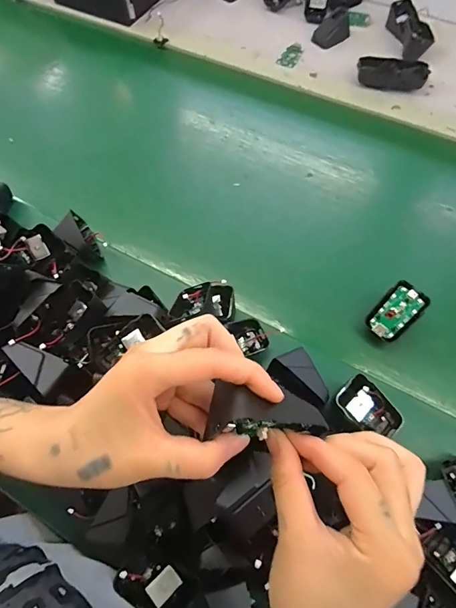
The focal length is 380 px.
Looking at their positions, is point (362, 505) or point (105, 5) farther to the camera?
point (105, 5)

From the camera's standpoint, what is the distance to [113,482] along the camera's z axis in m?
0.21

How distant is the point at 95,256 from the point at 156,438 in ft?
1.16

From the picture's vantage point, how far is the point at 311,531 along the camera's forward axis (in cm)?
20.1

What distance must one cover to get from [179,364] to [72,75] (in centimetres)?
79.4

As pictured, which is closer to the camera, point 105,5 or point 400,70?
point 400,70

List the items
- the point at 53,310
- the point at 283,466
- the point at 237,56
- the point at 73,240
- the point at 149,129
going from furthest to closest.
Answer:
the point at 149,129, the point at 237,56, the point at 73,240, the point at 53,310, the point at 283,466

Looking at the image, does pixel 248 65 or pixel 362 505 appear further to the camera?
pixel 248 65

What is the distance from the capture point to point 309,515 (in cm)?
20.4

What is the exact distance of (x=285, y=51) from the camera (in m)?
0.68

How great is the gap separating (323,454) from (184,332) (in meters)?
0.10

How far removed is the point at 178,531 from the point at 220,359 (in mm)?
253

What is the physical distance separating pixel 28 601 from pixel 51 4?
99.8 cm

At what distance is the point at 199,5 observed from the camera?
78.3 cm

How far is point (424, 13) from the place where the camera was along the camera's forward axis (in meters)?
0.69

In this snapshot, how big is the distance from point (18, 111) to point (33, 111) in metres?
0.03

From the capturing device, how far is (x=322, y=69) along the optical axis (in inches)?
26.01

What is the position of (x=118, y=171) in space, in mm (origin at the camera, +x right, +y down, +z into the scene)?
(-234, -283, 811)

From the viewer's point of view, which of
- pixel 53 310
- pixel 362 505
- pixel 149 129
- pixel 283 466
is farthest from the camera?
pixel 149 129

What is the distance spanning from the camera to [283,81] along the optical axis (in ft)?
2.15

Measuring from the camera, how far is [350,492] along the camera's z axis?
0.20 meters

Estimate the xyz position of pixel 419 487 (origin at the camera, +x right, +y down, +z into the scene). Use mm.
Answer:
(111, 106, 220)

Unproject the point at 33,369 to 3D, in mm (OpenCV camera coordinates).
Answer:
(-189, 64, 370)
